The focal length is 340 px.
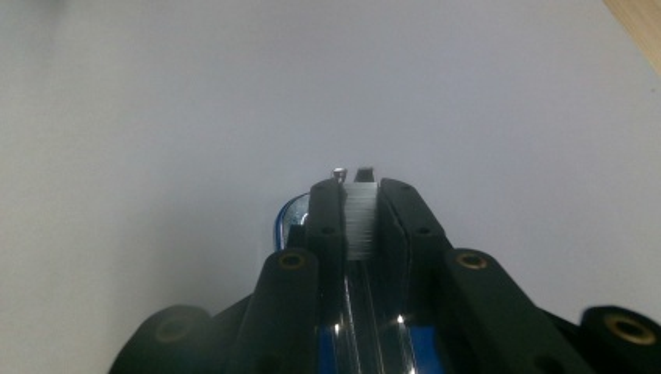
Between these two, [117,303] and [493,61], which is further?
[493,61]

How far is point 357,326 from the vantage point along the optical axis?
0.087 meters

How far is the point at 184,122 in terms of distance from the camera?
0.170 meters

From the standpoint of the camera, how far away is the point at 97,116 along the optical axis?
0.169m

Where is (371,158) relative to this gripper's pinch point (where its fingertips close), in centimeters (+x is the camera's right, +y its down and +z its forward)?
(1.2, -2.0, 5.5)

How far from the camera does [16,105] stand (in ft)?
0.553

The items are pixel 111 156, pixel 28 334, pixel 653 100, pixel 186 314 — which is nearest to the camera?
pixel 186 314

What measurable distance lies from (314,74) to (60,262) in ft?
0.484

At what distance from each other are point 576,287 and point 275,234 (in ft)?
0.431

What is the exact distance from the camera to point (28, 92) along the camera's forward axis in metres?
0.172

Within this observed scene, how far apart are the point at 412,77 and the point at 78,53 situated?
0.187 meters

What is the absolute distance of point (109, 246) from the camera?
5.52 inches

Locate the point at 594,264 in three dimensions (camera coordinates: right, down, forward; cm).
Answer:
(11.8, 3.5, 15.0)

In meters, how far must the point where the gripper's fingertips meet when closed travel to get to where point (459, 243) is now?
0.065

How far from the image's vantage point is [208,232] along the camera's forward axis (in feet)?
0.477

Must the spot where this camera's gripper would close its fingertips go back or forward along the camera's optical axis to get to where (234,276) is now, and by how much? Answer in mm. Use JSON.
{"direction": "forward", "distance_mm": 25}

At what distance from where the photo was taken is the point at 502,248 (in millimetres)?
151

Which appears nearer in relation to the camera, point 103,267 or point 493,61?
point 103,267

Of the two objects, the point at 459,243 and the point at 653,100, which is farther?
the point at 653,100

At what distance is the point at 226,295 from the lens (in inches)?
5.29

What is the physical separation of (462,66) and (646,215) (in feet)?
0.390

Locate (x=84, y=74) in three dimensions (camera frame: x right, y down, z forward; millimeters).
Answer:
(-131, -60, 180)

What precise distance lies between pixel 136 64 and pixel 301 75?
0.091 metres

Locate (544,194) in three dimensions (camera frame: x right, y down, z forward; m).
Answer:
(0.105, 0.004, 0.164)

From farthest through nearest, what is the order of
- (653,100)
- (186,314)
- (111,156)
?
1. (653,100)
2. (111,156)
3. (186,314)

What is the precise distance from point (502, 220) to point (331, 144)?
0.089 m

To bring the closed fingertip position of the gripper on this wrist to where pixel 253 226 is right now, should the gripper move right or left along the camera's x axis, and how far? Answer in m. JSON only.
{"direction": "left", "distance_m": 0.042}
